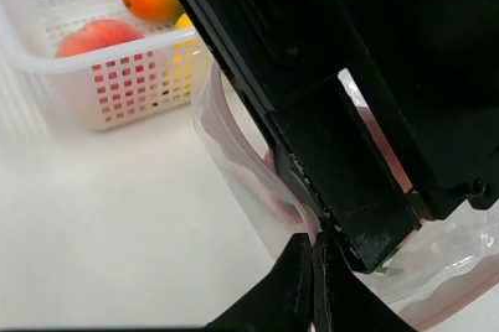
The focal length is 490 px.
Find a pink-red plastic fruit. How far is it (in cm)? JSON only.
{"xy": [109, 31], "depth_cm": 39.4}
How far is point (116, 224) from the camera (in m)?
0.369
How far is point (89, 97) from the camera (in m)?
0.375
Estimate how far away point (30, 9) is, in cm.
50.0
